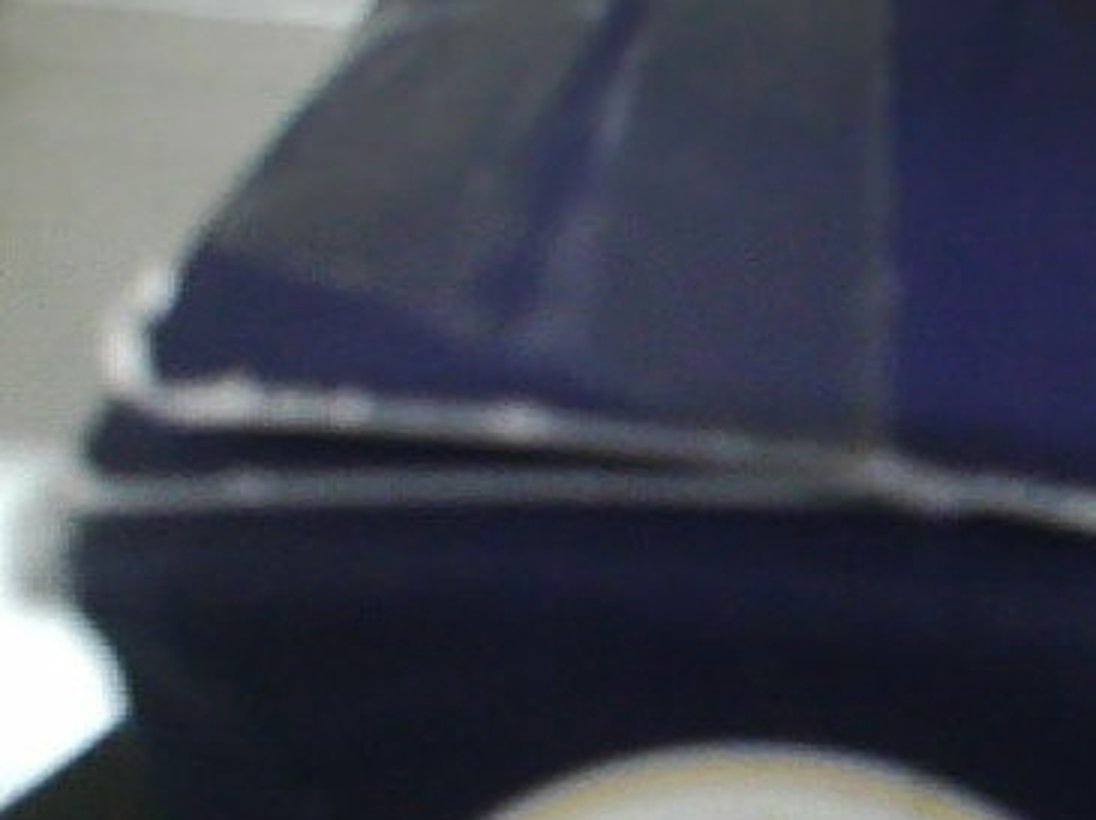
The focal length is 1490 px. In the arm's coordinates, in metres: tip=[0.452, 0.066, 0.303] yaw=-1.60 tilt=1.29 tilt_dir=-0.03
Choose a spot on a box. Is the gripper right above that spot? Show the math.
Box: pixel (845, 328)
Where the gripper would land: (698, 681)
Gap right in the image: about 0.004 m
Gap up in the image: about -0.036 m, after correcting for the viewing angle (in raw pixels, the point is above the landing spot)
Image right, in the arm's axes = (cos(yaw), sin(yaw)) = (cos(-1.60), sin(-1.60)) = (-0.029, -1.000)
Image up, in the arm's axes = (-sin(yaw), cos(yaw)) = (1.000, -0.029)
Move = gap right * image right + gap up * image up = 0.004 * (-0.029, -1.000) + (-0.036) * (1.000, -0.029) = (-0.036, -0.003) m
Goal = tip + move = (0.452, 0.066) + (-0.036, -0.003) = (0.416, 0.063) m
Distance to move = sqrt((-0.036)^2 + (-0.003)^2) = 0.036 m
Lined up (within 0.02 m)? 0.036 >= 0.02, so no
